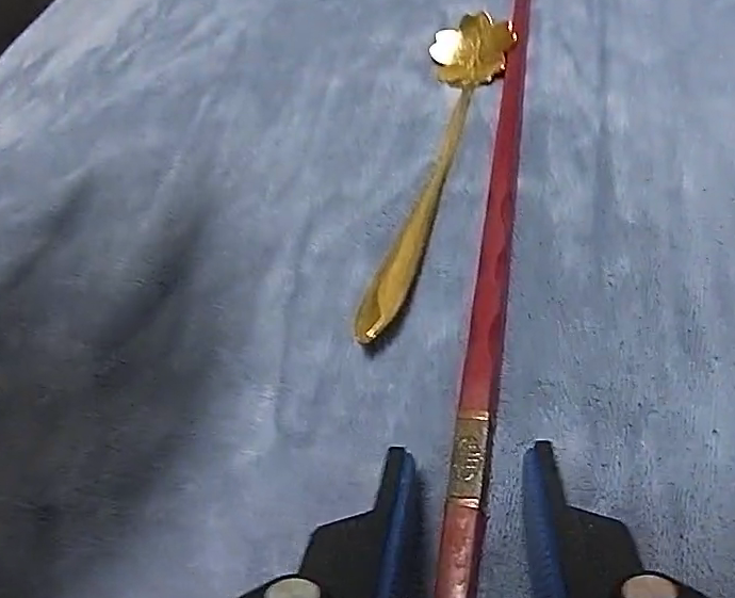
1. The spot at pixel (636, 370) is how far from the camera? Measure in mm. Return JSON.
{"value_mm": 129}
2. please estimate depth for the red chopstick at (495, 230)
Measure in mm. Return JSON.
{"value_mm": 156}
3. I want to know how far the spot at pixel (566, 1) is from the camera. Measure in mm. Return JSON.
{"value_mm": 211}
4. From where this photo was taken, how far away is the spot at pixel (437, 566)? Measure in mm. Return JSON.
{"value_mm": 117}
5. For the spot at pixel (576, 120) and the spot at pixel (540, 493), which is farther from the camera? Return JSON.
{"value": "spot at pixel (576, 120)"}
